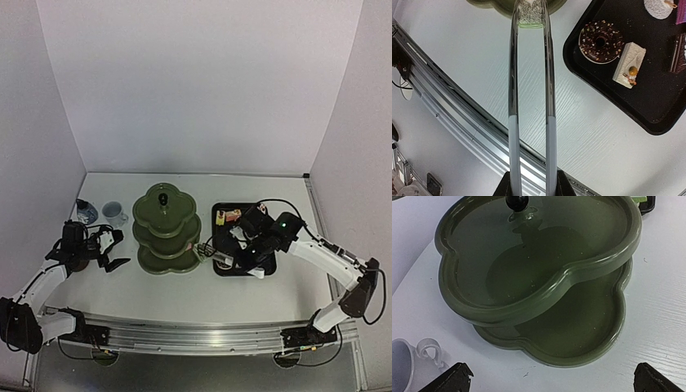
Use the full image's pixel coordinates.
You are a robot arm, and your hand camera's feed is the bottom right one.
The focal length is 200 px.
> on the wrist cam picture how far up or down is the stand at pixel (x=564, y=276) from where the fingers aim
[inches]
Moving 0.9 inches up aligns it.
> For alignment with the cup at pixel (x=397, y=368), would you move the gripper left or right?
Left for the cup at pixel (x=397, y=368).
> how far till the fingertips are even with the cup at pixel (x=397, y=368)
[inches]
2.6 inches in the pointing direction.
> side-to-side offset of the stand at pixel (x=564, y=276) from fingertips
[inches]
Roughly 0.3 inches to the right for the stand at pixel (x=564, y=276).
> Which way in the onboard image, up or down, gets the tool pointing at the cup at pixel (x=397, y=368)?
Needs to go down.
> How far does the TCP still need to travel forward to reach the level of the stand at pixel (x=564, y=276) in inches?
2.8 inches from the fingertips.
